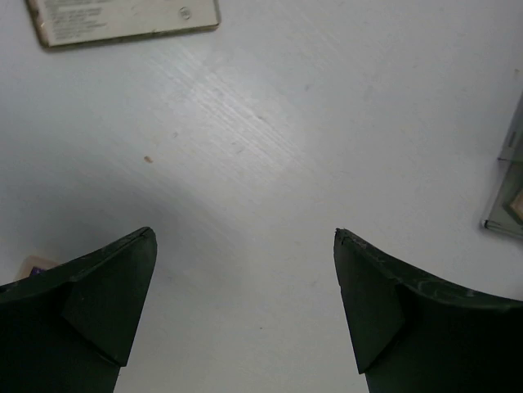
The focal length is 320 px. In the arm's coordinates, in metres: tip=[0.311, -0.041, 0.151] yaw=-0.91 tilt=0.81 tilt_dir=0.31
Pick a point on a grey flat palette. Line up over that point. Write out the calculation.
Grey flat palette: pixel (122, 20)
Where the gripper would land: (196, 198)
Offset right in the picture ≈ -0.052 m
Offset up in the picture ≈ 0.134 m
Picture right, in the arm's axes = (cos(yaw), sin(yaw)) = (cos(-0.91), sin(-0.91)) = (0.614, -0.790)
Picture up, in the arm's axes = (-sin(yaw), cos(yaw)) = (0.790, 0.614)
Move = offset right × picture right + offset up × picture up = -0.052 × (0.614, -0.790) + 0.134 × (0.790, 0.614) = (0.074, 0.123) m
Target = tip + move = (0.311, -0.041) + (0.074, 0.123) = (0.385, 0.082) m
Length of the move = √(0.074² + 0.123²) = 0.144 m
Lined up before the move (within 0.02 m)? 0.144 ≥ 0.02, so no
